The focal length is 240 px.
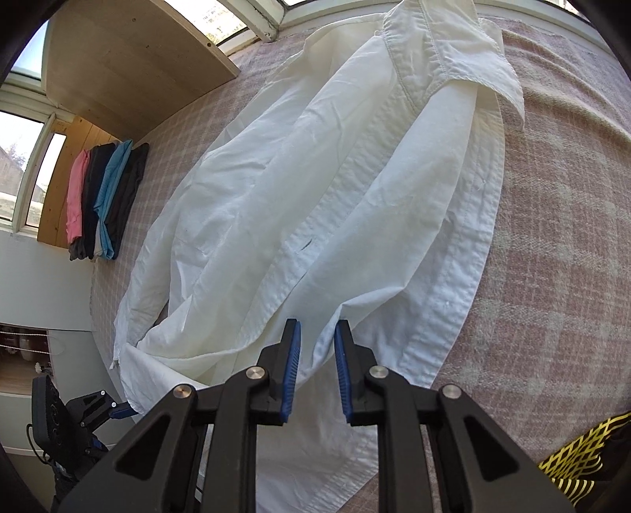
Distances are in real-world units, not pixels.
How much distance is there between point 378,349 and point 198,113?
0.40m

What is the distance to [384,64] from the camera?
0.11 meters

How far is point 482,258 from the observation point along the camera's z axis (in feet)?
0.35

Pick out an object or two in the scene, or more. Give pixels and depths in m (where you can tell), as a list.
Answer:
- collar (445, 59)
- wooden board (130, 66)
- button placket (355, 177): 0.131 m

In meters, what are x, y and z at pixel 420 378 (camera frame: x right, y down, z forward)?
(0.057, 0.063, 0.113)

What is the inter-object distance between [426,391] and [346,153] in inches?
4.94

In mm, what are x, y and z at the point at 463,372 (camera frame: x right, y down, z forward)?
(79, 58, 103)

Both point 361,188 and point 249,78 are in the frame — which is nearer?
point 361,188

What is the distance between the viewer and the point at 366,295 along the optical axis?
0.365 ft

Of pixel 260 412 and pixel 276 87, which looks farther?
pixel 276 87

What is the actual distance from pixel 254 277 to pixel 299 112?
13.4cm

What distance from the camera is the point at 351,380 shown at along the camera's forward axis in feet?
0.26

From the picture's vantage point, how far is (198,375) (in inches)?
5.73

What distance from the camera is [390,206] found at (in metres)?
0.11

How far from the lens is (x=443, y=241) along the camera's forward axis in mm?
119

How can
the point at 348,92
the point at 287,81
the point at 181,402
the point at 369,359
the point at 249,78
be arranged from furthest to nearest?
the point at 249,78
the point at 287,81
the point at 348,92
the point at 369,359
the point at 181,402

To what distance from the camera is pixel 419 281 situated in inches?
4.81

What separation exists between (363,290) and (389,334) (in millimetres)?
33
